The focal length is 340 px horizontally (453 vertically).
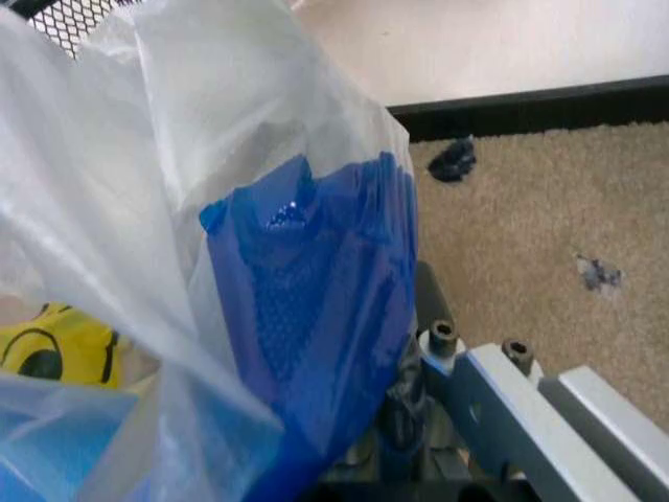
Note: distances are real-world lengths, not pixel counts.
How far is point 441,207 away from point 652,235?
8.56 inches

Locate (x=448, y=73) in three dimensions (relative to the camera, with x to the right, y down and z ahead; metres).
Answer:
(0.141, -0.161, 0.406)

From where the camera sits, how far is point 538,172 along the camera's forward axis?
418 millimetres

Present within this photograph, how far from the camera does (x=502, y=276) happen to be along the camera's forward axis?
0.388 m

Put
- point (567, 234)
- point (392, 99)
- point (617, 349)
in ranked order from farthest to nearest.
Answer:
point (392, 99)
point (567, 234)
point (617, 349)

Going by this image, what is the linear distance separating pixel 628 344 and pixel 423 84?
0.301 meters

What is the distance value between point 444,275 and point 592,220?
168 millimetres

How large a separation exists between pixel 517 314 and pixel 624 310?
3.85 inches

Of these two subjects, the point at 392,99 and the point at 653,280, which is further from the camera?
the point at 392,99

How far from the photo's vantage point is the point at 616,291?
348 millimetres

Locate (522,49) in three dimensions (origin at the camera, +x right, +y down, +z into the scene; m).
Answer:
(0.210, -0.167, 0.371)

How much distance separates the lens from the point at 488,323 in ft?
1.229

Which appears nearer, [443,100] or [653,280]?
[653,280]

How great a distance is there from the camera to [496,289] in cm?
38.6

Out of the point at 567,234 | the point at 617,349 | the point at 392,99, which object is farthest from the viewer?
the point at 392,99

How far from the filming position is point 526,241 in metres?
0.394

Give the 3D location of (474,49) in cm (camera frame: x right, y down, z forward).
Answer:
(16.0, -17.1, 38.0)

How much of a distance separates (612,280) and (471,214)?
15.1 centimetres

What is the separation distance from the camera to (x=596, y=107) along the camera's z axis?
1.304 ft

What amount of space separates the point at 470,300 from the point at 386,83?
0.741 ft

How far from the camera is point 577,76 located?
1.247 feet

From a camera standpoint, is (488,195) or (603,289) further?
(488,195)

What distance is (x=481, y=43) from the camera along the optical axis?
37.3 cm
